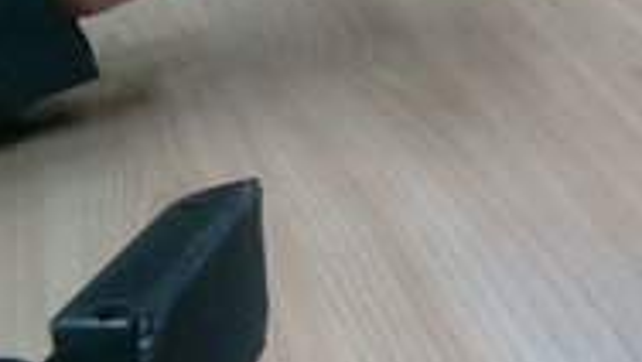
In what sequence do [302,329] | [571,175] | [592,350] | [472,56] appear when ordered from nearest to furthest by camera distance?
[592,350], [302,329], [571,175], [472,56]

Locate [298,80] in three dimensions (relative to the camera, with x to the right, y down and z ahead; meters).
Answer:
(-0.009, -0.049, 0.370)

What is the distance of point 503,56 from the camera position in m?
0.362

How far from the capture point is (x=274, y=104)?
0.359m

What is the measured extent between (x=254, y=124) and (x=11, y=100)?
10.2 centimetres

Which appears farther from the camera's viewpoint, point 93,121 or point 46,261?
point 93,121

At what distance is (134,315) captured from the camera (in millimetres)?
71

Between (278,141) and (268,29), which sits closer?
(278,141)

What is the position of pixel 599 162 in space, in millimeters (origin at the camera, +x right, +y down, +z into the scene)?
(115, -8, 292)

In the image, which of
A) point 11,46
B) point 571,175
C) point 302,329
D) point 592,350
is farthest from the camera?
point 11,46

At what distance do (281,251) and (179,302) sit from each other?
211mm

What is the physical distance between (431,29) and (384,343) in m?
0.201

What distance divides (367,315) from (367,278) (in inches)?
0.66

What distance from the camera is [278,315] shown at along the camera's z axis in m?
0.262

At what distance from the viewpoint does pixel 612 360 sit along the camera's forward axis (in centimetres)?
22.2

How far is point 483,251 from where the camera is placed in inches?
10.51

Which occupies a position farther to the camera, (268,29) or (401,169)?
(268,29)

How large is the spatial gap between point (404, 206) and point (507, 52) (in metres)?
0.119

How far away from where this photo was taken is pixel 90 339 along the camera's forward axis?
71 mm

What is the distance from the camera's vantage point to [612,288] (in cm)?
24.3

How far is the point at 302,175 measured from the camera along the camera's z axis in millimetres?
317

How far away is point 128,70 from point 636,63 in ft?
0.841

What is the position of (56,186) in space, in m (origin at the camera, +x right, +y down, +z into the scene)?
(-0.111, 0.002, 0.339)
